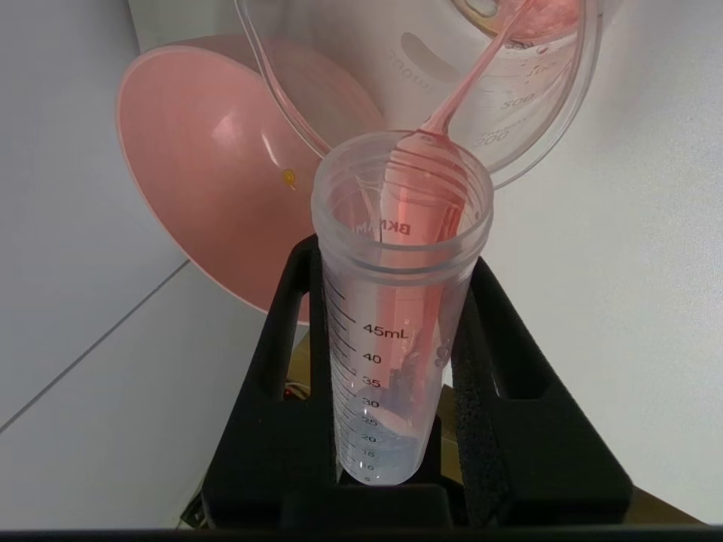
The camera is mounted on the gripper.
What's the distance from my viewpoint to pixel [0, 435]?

329 millimeters

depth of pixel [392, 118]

246 millimeters

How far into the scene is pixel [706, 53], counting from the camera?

167 millimeters

